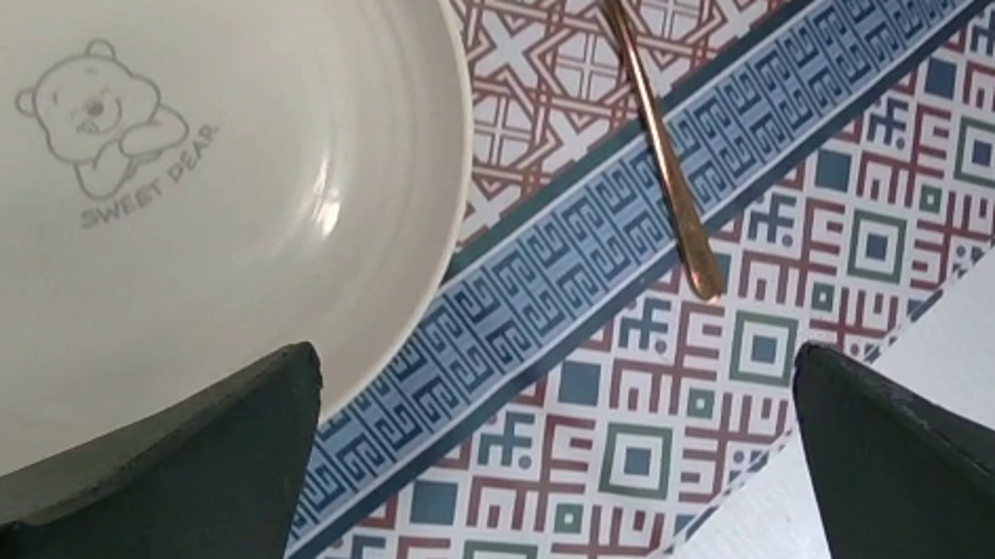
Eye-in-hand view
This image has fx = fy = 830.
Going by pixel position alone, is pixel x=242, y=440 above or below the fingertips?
below

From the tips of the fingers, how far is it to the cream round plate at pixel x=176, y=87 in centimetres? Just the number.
15.9

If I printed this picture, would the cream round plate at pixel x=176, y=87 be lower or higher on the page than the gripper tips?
higher

